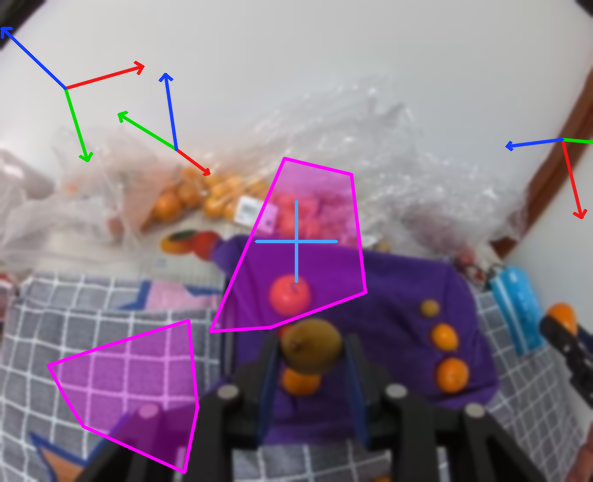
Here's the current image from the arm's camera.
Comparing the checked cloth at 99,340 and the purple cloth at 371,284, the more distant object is the purple cloth.
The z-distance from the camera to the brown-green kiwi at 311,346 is 10.4 centimetres.
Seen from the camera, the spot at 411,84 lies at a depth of 33.0 centimetres.
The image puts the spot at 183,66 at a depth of 27.9 centimetres.
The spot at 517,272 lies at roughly 34.9 centimetres from the camera.
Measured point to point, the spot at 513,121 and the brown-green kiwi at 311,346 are 58.2 centimetres apart.
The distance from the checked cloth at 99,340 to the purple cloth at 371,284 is 33.0 centimetres.
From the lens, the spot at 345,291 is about 31.8 centimetres away.
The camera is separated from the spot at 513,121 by 36.1 centimetres.
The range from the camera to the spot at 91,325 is 20.5 centimetres.
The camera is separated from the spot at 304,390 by 20.3 centimetres.
